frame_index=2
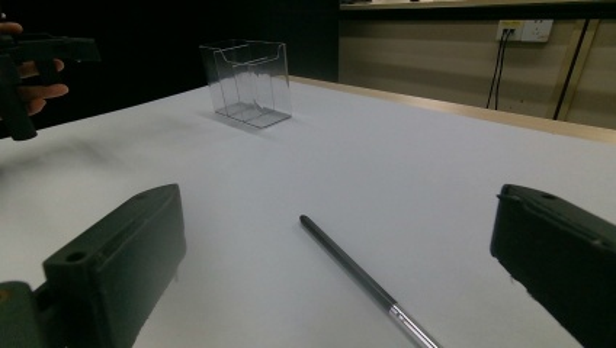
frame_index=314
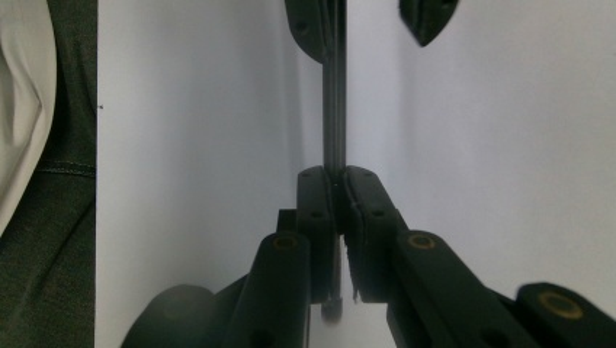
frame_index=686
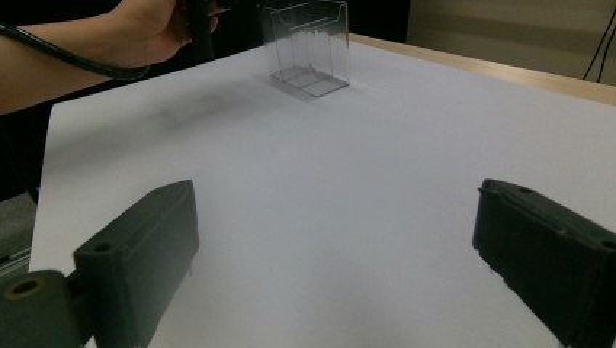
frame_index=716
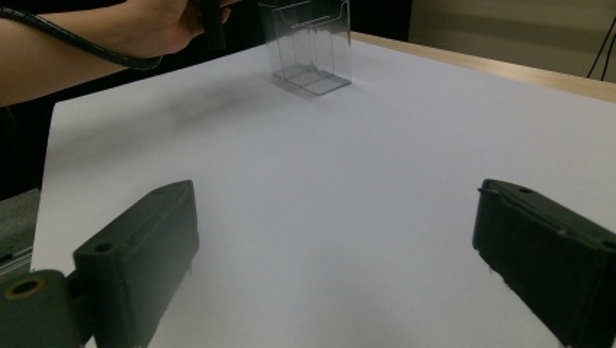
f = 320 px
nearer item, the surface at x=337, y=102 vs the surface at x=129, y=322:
The surface at x=129, y=322.
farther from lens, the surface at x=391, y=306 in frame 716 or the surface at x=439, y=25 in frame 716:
The surface at x=439, y=25 in frame 716.
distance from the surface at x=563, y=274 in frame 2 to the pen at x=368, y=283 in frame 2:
5.3 inches.
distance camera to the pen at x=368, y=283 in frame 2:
7.5 inches.
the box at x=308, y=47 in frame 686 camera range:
14.7 inches.
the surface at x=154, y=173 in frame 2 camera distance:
13.7 inches.
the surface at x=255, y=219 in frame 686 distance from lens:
9.6 inches.
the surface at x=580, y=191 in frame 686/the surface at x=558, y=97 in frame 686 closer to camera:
The surface at x=580, y=191 in frame 686.
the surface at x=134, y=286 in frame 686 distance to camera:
2.5 inches.
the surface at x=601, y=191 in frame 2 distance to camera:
9.9 inches.
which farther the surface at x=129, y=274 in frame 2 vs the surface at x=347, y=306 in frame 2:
The surface at x=347, y=306 in frame 2.
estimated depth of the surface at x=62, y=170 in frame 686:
13.5 inches.
